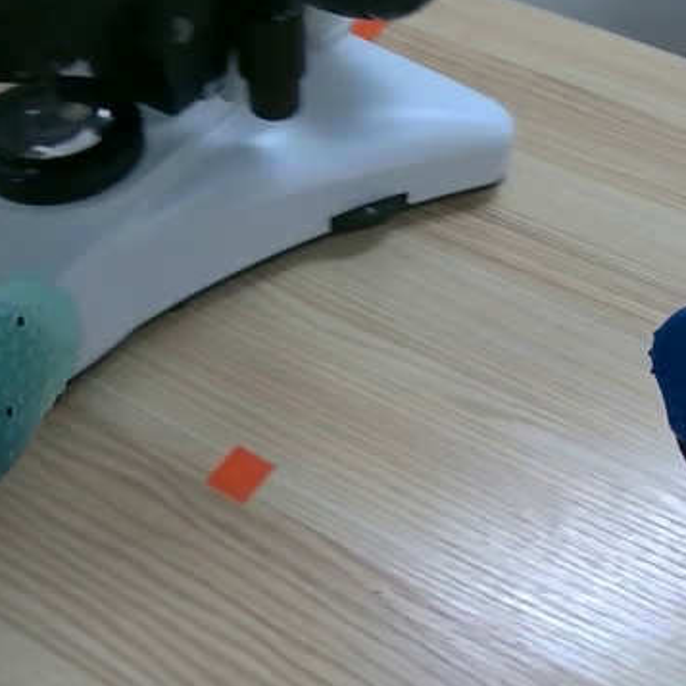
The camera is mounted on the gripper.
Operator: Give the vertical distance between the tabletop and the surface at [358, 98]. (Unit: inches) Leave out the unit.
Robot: 2.2
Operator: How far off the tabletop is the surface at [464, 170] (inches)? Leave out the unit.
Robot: 0.9
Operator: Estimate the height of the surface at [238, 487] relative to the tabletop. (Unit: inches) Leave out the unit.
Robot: 0.0
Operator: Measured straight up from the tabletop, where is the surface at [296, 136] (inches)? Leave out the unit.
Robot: 2.3
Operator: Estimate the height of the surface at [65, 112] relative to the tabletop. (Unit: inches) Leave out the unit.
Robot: 3.4
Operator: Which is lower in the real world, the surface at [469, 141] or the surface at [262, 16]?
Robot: surface at [469, 141]
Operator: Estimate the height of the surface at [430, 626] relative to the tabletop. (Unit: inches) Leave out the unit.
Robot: 0.0
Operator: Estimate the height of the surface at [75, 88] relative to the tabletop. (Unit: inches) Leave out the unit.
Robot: 3.5
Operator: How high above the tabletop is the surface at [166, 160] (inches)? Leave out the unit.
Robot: 2.8
